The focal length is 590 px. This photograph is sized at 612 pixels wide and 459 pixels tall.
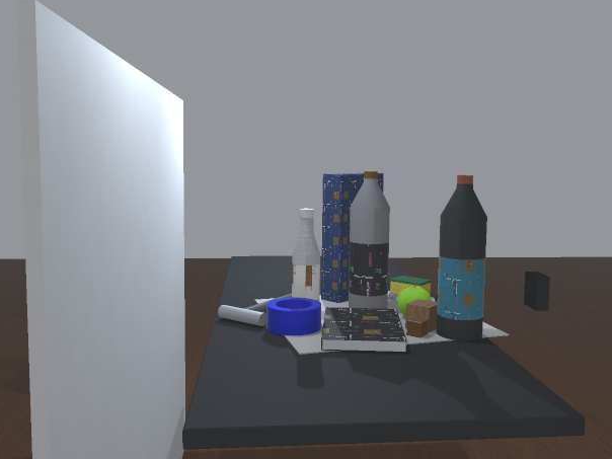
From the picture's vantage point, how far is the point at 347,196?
4.538ft

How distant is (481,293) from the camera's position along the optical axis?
44.27 inches

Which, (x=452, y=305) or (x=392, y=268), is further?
(x=392, y=268)

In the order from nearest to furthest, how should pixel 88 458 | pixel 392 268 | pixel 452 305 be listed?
1. pixel 88 458
2. pixel 452 305
3. pixel 392 268

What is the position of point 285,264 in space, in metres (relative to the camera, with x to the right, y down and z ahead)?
(-0.065, 0.112, 1.881)

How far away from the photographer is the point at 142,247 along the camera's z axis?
4.295 ft

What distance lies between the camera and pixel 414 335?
3.751 ft

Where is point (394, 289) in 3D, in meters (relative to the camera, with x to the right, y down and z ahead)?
(0.222, 0.149, 1.480)

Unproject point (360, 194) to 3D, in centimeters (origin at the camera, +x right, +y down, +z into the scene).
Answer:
(11.9, -7.8, 129.9)

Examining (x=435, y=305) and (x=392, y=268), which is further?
(x=392, y=268)

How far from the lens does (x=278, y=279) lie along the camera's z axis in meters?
1.67

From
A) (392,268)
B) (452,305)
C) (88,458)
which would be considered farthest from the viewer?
(392,268)

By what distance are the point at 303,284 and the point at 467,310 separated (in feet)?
1.11

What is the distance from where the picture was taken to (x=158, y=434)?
1.54 metres

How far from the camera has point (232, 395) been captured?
869mm

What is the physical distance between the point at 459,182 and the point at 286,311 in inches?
16.20

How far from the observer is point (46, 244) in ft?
2.37

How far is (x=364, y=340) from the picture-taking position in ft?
3.47

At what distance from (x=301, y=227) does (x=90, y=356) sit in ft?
1.65

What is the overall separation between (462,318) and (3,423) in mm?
1912

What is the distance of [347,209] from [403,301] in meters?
0.27

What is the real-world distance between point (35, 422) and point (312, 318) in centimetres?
54.4
